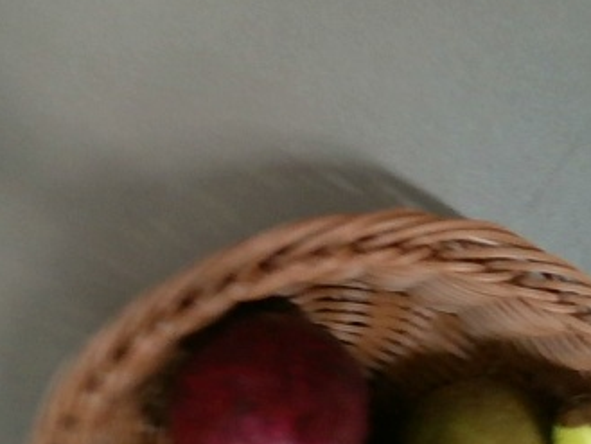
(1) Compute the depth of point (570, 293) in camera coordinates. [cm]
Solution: roughly 23.7 centimetres
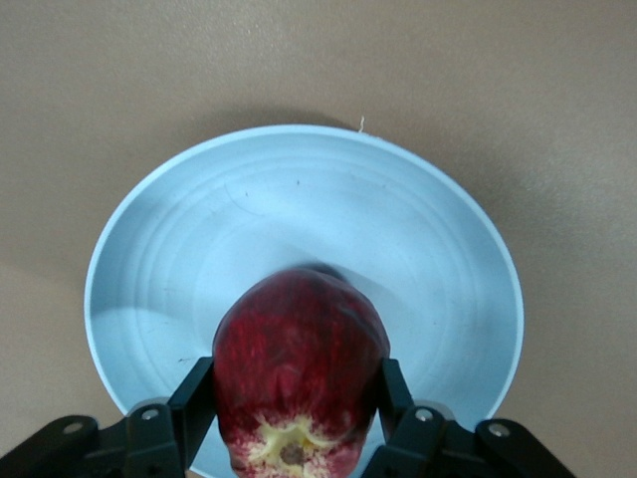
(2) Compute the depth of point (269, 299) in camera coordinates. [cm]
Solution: roughly 14.4 centimetres
